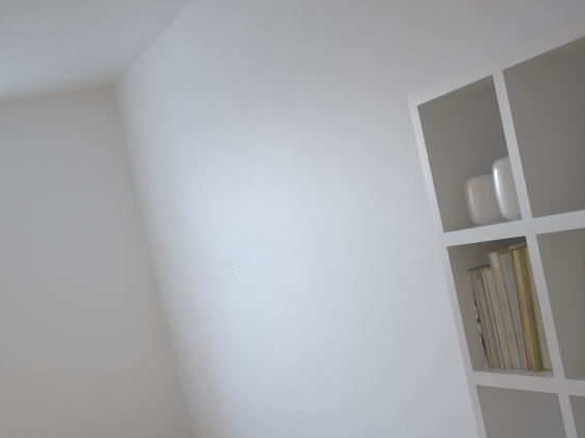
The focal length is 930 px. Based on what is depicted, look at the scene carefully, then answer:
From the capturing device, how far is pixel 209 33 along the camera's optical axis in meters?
4.97

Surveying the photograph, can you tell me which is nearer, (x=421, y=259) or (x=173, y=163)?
(x=421, y=259)

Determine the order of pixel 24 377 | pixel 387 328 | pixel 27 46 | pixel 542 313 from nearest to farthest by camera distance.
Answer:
pixel 542 313 < pixel 387 328 < pixel 27 46 < pixel 24 377

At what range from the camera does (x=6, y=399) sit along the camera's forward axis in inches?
251

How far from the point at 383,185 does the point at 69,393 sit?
3.76 metres

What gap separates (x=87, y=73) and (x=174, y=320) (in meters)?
1.82

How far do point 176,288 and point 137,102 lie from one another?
4.29 ft

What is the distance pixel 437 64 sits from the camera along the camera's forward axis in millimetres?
3179

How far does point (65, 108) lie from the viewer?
6.76 m

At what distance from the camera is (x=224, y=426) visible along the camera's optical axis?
20.0 feet

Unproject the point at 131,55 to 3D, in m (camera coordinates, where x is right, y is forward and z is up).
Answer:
(-1.04, 6.06, 1.05)

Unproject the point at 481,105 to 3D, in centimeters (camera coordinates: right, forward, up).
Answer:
(55, 278, 33)

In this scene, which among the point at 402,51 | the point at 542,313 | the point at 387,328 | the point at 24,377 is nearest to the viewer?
the point at 542,313

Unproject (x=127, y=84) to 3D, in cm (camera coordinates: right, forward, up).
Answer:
(-115, 654, 94)

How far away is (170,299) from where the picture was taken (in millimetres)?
6651

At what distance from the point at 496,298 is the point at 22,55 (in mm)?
3715

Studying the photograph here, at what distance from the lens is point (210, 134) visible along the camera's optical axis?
525 cm

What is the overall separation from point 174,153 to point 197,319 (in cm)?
112

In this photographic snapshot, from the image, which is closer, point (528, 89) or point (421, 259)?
point (528, 89)

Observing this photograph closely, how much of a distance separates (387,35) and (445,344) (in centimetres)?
114

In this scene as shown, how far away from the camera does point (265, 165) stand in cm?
463

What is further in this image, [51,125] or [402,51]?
[51,125]

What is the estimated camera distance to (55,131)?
22.0 ft
